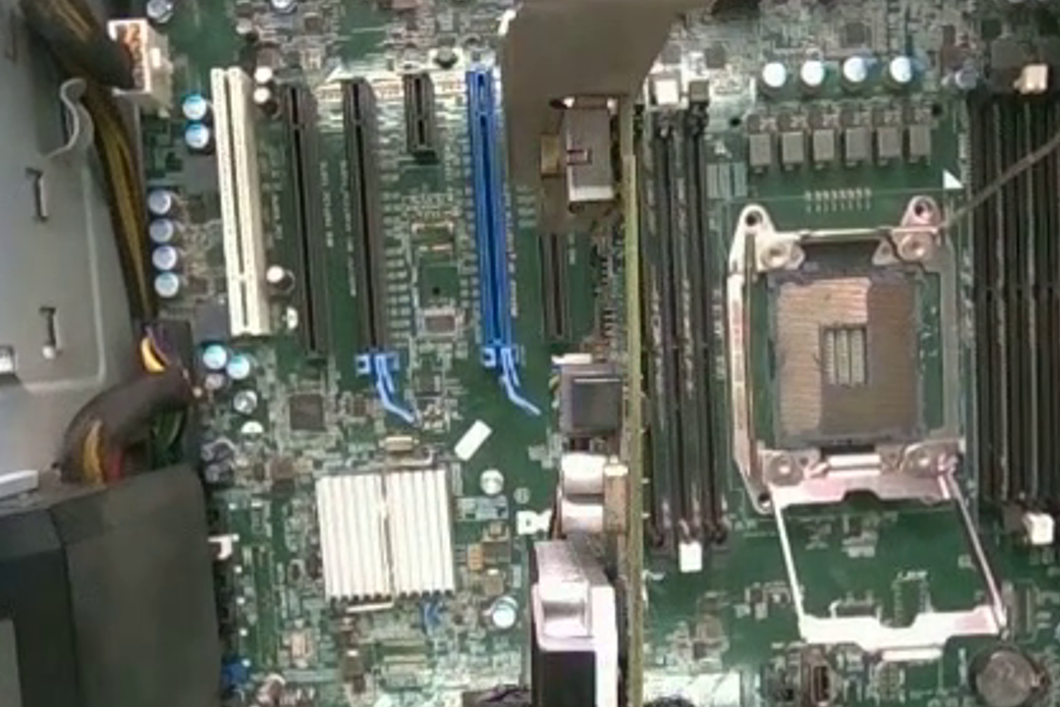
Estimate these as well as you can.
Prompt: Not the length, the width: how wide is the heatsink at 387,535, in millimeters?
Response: roughly 44 mm

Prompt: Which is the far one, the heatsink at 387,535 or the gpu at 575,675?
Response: the heatsink

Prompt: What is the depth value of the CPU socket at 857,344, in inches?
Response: roughly 13.2 in

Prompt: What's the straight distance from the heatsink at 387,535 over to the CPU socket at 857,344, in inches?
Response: roughly 6.7 in

